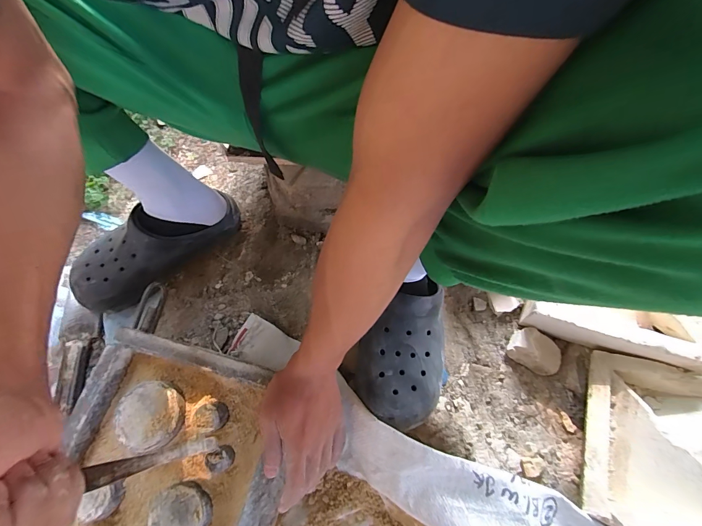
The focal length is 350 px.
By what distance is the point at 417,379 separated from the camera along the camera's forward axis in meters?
0.426

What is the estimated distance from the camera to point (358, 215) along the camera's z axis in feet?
0.637

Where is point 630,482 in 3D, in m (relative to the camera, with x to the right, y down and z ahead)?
(0.342, 0.268, 0.429)

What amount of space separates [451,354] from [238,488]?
32.4cm

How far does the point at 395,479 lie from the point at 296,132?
1.268ft

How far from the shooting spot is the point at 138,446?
0.388 meters

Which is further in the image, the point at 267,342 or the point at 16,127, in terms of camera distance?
the point at 267,342

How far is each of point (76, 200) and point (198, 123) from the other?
0.177m

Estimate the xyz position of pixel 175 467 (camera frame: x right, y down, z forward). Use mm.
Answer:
(-200, 233, 400)

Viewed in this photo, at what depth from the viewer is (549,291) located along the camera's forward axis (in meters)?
0.211

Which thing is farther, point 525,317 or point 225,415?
point 525,317

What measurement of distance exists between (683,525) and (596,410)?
0.130 metres

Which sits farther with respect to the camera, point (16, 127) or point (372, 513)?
point (372, 513)

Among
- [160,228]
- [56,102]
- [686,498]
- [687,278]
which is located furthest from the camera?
[160,228]

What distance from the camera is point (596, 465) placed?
407 millimetres

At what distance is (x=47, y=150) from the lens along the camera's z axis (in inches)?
10.21

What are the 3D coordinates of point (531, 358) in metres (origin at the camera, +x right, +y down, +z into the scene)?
(0.253, 0.134, 0.492)

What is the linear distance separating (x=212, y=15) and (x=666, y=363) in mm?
626

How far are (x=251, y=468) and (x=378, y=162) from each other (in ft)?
1.245

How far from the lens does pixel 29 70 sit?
26.1 centimetres

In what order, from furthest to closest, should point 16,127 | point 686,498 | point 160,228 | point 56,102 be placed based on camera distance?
point 160,228 → point 686,498 → point 56,102 → point 16,127

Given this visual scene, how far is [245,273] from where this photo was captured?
1.934ft

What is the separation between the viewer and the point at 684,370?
435 mm
